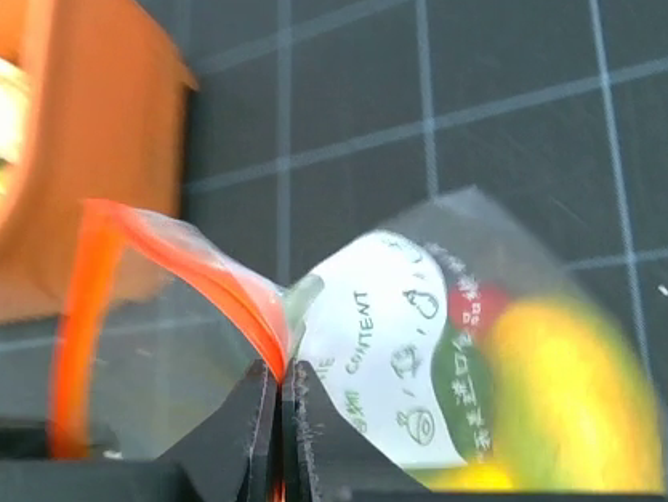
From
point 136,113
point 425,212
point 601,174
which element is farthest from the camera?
point 136,113

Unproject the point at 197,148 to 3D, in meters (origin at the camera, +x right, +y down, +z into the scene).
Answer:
(-0.110, -0.082, 0.505)

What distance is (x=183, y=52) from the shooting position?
54.6 cm

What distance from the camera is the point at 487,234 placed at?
378 millimetres

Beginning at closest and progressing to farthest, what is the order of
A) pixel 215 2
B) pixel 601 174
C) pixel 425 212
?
pixel 601 174, pixel 425 212, pixel 215 2

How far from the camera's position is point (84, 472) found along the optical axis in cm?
3.3

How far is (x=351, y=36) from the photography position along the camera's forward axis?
0.470m

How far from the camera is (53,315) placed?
1.717ft

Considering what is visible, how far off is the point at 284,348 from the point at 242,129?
0.383 m

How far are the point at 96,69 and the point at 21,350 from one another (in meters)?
0.272

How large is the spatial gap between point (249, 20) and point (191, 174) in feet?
0.442

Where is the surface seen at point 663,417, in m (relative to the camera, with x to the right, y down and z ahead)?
(0.163, 0.083, 0.314)

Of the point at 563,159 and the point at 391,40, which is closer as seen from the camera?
the point at 563,159

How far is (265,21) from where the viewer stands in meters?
0.512

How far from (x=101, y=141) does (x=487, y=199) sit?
24.1cm

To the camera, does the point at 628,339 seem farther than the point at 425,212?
No

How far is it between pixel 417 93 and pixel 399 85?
15 mm

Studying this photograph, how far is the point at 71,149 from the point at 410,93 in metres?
0.221

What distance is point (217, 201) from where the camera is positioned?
0.480m

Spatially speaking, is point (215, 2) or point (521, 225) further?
point (215, 2)

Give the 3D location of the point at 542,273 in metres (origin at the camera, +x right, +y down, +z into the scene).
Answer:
(0.116, 0.013, 0.358)

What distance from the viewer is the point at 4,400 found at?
0.523 metres

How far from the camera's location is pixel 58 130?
35.7 cm
